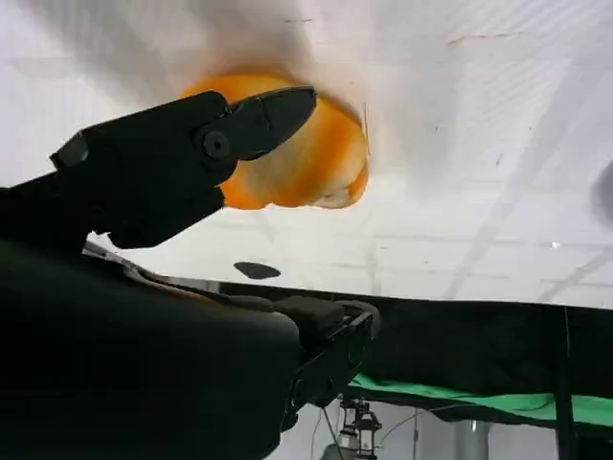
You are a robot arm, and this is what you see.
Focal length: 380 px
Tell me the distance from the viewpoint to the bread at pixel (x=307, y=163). 0.157 m
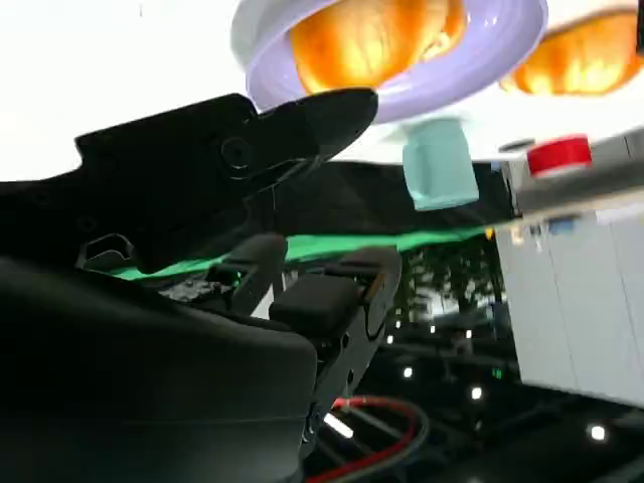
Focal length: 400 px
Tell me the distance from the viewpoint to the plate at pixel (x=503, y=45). 0.277 m
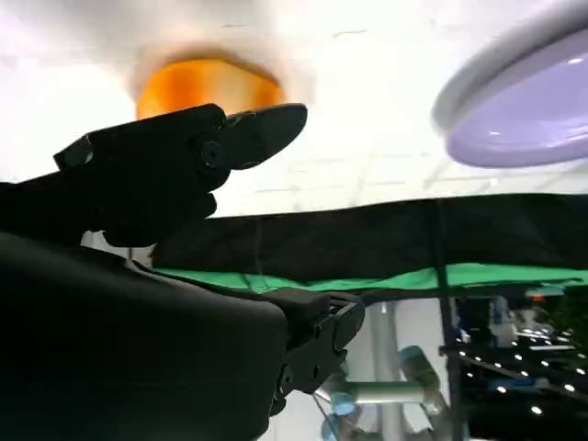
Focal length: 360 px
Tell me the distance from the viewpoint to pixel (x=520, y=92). 0.265 m
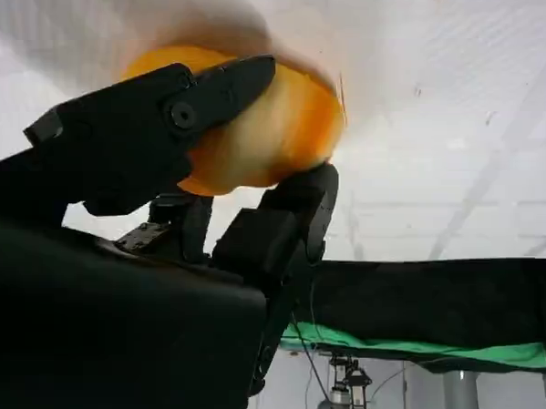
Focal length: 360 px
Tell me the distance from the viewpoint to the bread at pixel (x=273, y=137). 0.126 m
